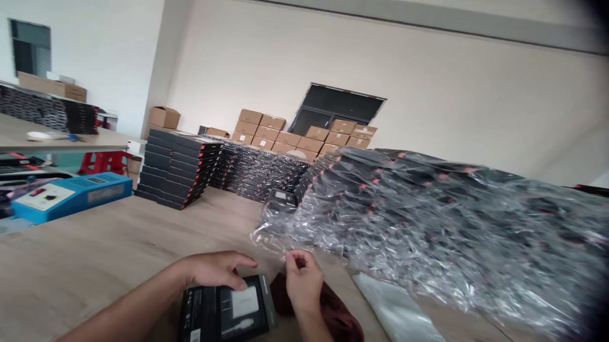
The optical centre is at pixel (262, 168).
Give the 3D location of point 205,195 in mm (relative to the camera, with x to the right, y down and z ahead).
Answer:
(-268, 170, 714)

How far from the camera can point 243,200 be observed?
2.530 feet

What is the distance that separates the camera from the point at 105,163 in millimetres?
1714

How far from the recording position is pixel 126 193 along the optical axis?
563 millimetres

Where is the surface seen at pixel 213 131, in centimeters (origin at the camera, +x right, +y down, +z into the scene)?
(-88.6, -88.1, 273.9)

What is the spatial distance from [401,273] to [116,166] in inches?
115.56

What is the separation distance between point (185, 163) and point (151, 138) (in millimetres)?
149

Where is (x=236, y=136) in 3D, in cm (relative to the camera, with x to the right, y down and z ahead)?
(-43.7, -71.4, 252.9)

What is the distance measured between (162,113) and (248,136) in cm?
160.5

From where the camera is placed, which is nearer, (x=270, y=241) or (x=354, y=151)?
(x=354, y=151)

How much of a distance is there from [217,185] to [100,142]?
42.88 inches

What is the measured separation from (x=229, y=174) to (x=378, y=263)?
2.348 feet

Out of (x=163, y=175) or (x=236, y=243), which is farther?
(x=163, y=175)

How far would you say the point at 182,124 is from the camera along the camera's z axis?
2.944 meters

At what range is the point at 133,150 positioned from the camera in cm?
119.8

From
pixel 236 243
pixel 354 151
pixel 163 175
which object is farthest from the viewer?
pixel 163 175

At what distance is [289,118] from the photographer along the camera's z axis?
2.429 meters

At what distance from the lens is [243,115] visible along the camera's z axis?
2.371m

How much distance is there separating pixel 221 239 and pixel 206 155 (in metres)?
0.358

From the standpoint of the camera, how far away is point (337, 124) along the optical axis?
214.3 centimetres

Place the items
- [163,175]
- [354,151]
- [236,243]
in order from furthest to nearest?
[163,175] → [236,243] → [354,151]

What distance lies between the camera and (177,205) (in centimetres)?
55.8
